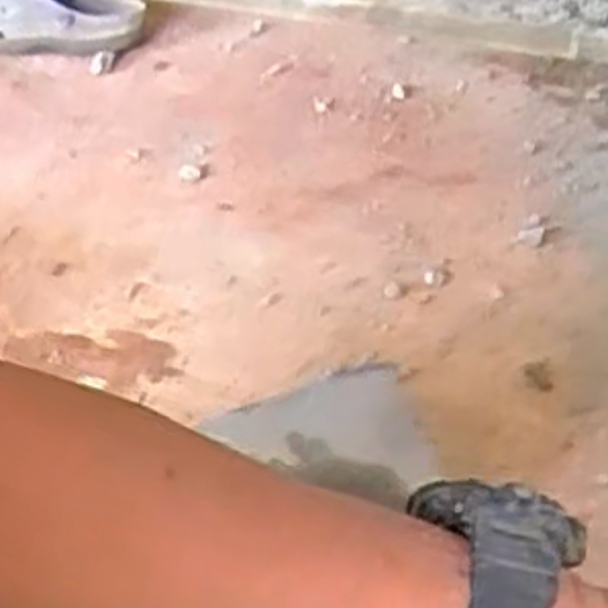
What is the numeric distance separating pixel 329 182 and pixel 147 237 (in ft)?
0.68

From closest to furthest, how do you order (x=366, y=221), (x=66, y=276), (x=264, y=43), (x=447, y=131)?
(x=66, y=276) < (x=366, y=221) < (x=447, y=131) < (x=264, y=43)

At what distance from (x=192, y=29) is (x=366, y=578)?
3.944ft

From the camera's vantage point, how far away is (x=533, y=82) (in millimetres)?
1413

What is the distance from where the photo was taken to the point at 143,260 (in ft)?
3.60

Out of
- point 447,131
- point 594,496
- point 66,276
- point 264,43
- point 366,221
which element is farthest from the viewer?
point 264,43

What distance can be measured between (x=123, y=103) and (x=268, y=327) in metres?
0.40

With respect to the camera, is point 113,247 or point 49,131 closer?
point 113,247

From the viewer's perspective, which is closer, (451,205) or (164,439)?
(164,439)

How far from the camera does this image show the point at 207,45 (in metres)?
1.44

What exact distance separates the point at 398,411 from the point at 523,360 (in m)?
0.19

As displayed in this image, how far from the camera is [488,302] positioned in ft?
3.54

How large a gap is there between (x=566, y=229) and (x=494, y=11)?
527mm

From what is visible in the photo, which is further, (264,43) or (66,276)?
(264,43)

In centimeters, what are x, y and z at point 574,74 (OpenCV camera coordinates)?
(33.2, -28.2, 149.1)

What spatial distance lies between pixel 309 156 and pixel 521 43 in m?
0.35

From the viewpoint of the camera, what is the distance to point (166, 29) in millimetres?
1486

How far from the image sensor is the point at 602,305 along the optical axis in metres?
1.10

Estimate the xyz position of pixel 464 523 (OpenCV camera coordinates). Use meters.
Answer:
(0.049, 0.067, 0.373)

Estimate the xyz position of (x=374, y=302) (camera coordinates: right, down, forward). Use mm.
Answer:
(63, -1, 1082)

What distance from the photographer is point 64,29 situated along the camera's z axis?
1.38 meters

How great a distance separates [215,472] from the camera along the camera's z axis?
35.5 cm

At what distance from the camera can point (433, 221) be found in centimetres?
118.0
